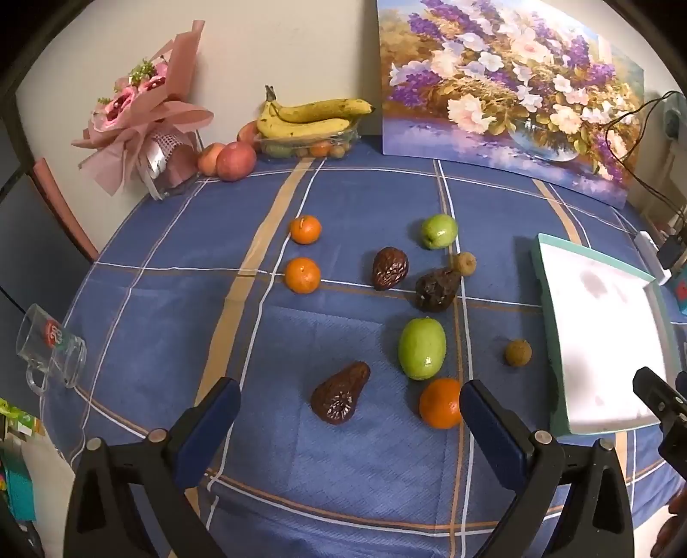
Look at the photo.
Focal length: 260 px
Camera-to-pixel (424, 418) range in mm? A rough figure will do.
172 millimeters.

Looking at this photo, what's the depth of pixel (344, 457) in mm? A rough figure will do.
176 millimeters.

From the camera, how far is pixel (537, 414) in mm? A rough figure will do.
173 millimeters.

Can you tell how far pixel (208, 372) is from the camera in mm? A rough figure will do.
220 millimeters.

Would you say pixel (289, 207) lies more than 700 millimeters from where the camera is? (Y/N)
N.

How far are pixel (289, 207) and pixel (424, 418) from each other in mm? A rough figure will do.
302 millimeters.

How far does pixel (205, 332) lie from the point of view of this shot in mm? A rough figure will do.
244 millimeters.

